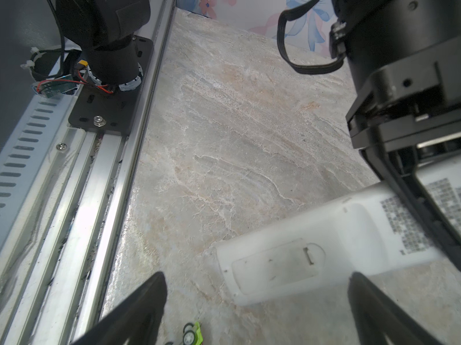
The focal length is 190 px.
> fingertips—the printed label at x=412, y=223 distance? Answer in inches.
3.6 in
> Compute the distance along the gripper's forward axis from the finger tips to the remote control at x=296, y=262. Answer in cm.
2.7 cm
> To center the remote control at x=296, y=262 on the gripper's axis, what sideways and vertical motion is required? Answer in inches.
1.0 in right / 0.8 in down
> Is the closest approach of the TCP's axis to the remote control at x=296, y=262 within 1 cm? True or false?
false
